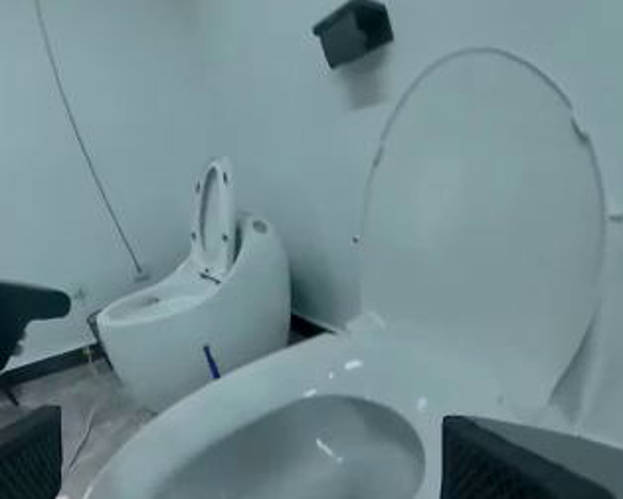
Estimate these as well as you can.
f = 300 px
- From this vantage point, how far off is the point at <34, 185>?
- 40.7 inches
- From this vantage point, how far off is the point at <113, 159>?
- 49.7 inches
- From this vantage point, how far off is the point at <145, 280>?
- 55.5 inches
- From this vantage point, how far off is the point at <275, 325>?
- 38.1 inches
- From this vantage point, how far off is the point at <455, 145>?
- 15.5 inches
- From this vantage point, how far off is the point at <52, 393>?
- 36.9 inches
